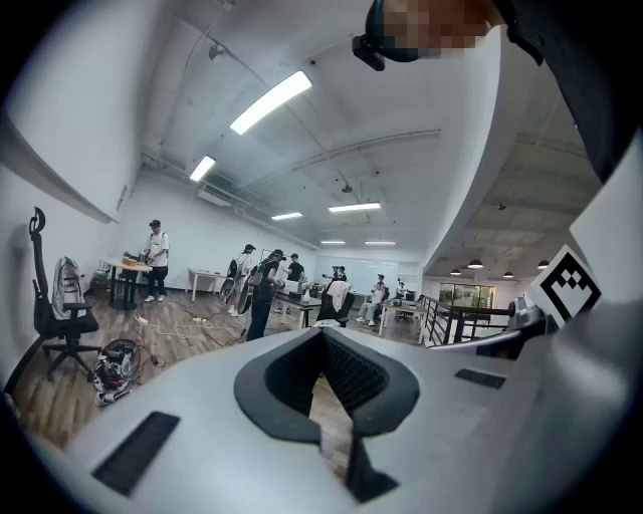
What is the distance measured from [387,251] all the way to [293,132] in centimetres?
495.6

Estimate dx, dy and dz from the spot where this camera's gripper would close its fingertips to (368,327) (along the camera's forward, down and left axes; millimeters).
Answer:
(3471, 1837, -1270)

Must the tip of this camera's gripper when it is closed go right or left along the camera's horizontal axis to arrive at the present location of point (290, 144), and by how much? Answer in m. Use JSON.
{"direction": "left", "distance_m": 0.532}

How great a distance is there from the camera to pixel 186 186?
10.979ft

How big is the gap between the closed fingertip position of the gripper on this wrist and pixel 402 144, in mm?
3029

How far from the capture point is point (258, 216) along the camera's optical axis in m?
5.210

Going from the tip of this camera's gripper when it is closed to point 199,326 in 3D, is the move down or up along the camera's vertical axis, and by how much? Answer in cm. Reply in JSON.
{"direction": "down", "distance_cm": 115.5}

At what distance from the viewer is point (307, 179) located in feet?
12.045

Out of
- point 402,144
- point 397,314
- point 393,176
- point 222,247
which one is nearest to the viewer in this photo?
point 402,144

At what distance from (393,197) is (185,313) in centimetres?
569.5

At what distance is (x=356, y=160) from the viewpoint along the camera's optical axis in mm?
2806

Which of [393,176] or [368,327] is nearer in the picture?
[393,176]

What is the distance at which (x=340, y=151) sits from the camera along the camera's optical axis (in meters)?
2.381

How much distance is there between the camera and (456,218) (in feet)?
5.013

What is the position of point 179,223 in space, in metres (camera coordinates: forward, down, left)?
(3.306, -0.880, 3.892)

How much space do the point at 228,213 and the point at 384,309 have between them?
17.739 feet

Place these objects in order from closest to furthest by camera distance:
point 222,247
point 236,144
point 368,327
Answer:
1. point 236,144
2. point 368,327
3. point 222,247

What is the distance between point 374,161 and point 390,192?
48.97 inches

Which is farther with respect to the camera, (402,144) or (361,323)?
(361,323)

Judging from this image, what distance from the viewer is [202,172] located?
2.448 m

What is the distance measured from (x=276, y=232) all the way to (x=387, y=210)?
4.273 m

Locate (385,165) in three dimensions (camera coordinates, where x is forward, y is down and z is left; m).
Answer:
(2.807, -1.920, -1.423)

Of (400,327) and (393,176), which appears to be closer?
(393,176)

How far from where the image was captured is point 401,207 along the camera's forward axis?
4.302 meters

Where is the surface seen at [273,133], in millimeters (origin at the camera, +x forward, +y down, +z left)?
(2195, -2159, 792)

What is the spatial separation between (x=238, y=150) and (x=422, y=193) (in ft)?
14.861

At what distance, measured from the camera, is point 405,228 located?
223.19 inches
